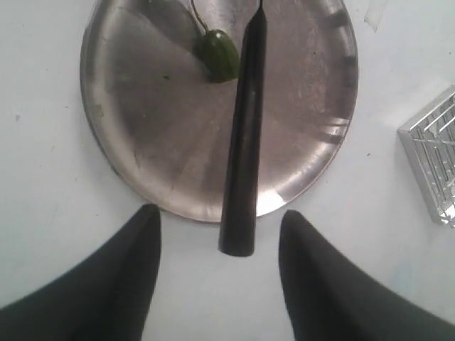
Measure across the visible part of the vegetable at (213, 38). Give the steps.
Real size ≈ 3.1 cm
Edge pixels: (196, 49), (225, 32)
Size in the image = √((225 - 196)² + (49 - 32)²) = 34 px
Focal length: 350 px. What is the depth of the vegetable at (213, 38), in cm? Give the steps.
Depth = focal length × real size / size in the image = 350 × 3.1 / 34 = 31.9 cm
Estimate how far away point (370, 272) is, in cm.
41.7
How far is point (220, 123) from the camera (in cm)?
33.1
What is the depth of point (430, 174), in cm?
42.6
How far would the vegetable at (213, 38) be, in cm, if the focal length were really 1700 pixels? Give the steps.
Depth = focal length × real size / size in the image = 1700 × 3.1 / 34 = 155.0 cm
